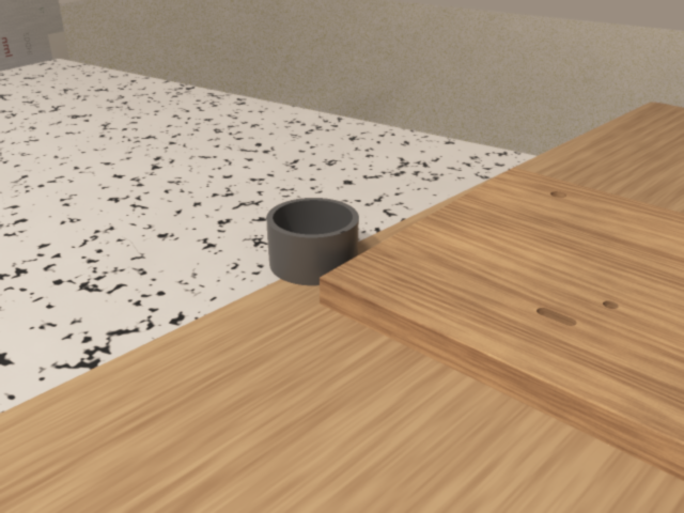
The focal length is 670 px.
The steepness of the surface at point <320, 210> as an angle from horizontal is 90°.
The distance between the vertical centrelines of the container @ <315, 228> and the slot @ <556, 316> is 11.7 centimeters.
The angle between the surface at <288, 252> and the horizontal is 89°.
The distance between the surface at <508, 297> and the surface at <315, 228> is 10.7 centimeters.
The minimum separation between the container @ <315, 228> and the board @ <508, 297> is 0.5 centimeters.
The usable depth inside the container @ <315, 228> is 2.3 centimeters.
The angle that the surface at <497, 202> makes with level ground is 0°.
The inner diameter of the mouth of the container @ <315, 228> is 3.7 centimeters.
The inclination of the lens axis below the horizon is 29°.
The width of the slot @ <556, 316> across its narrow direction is 0.6 centimeters.
